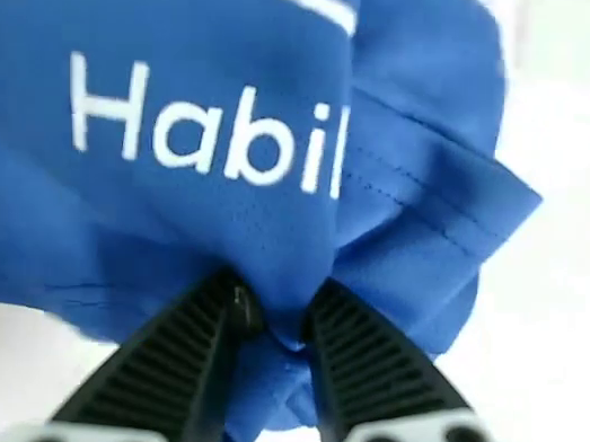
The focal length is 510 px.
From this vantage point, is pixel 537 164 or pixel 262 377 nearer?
pixel 262 377

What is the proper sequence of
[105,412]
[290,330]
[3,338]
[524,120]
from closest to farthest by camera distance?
[105,412] < [290,330] < [524,120] < [3,338]

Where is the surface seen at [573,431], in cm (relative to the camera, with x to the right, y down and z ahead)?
(13.0, 9.8, 24.1)

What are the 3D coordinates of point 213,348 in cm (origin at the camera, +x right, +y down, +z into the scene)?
(-1.6, 2.5, 10.0)

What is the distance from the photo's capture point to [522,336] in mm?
214

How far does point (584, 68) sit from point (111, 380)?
162 mm

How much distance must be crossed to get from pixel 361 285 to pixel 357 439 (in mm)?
68

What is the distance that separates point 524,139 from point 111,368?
14.7cm

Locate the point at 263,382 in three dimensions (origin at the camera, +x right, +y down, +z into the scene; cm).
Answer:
(-0.8, 4.3, 13.7)

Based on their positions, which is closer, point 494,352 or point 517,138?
point 517,138

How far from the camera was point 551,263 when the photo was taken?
0.648 ft

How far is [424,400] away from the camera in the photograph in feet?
0.284

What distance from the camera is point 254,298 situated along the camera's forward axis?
127 millimetres

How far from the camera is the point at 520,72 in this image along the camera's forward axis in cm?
16.2

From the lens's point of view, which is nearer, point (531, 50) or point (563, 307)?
point (531, 50)

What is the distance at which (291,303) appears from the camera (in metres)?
0.130

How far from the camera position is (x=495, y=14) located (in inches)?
6.04

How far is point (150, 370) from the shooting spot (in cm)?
9.3

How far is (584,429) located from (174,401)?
22.8 cm

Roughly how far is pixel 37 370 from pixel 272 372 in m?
0.137

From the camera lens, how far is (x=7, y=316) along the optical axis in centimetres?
20.8

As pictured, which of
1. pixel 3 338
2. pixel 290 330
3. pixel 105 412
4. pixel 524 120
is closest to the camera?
pixel 105 412

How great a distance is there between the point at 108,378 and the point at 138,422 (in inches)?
0.45
